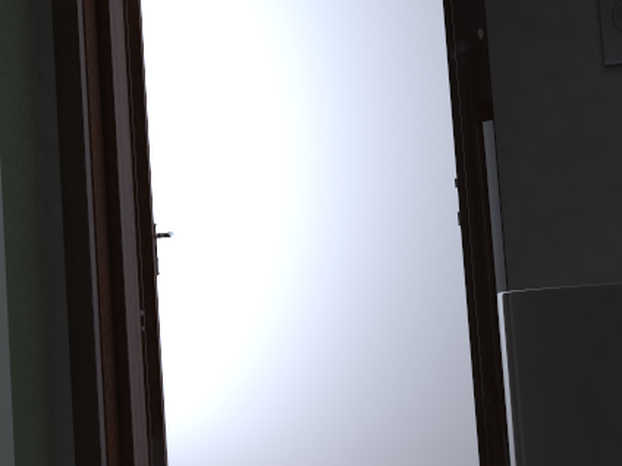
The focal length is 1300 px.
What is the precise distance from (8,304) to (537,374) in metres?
1.58

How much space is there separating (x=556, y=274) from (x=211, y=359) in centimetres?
208

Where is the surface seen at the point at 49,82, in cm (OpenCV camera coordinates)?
(-52, -30, 258)

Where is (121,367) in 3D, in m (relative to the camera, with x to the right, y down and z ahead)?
(-0.38, 0.27, 2.59)

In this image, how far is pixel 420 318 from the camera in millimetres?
3943

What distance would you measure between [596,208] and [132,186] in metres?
0.96

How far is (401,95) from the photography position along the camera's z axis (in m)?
3.99

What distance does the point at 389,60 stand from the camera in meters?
4.00

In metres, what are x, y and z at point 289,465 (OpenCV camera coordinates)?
(-0.07, 0.72, 4.06)

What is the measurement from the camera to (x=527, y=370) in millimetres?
1041

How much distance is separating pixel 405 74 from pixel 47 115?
5.40 ft

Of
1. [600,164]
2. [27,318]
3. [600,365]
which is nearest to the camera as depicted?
[600,365]

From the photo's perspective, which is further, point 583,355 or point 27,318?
point 27,318

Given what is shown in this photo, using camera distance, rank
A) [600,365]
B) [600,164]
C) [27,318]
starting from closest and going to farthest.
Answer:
[600,365] < [600,164] < [27,318]

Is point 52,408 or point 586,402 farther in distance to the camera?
point 52,408

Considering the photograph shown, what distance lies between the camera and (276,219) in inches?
162

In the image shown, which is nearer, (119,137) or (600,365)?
(600,365)

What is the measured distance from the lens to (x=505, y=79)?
2287mm

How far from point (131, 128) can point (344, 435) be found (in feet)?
5.36

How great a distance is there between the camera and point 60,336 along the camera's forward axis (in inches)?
100

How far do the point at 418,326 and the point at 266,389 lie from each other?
0.53 metres

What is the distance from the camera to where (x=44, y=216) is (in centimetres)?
257

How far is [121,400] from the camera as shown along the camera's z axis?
8.48 ft
